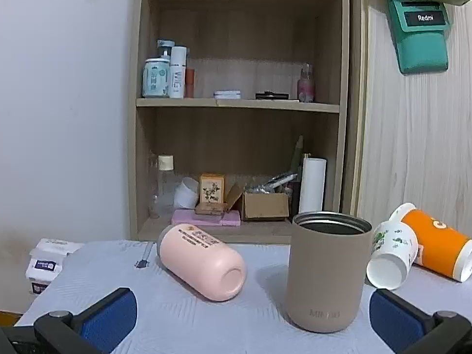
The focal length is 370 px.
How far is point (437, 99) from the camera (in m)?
0.74
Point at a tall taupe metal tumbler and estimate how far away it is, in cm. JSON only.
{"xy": [328, 271], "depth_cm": 31.3}
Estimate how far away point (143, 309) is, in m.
0.36
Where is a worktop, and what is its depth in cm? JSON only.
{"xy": [196, 344], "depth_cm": 30.6}
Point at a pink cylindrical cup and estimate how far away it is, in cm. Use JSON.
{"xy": [202, 263], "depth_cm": 37.6}
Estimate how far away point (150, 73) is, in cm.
76.7
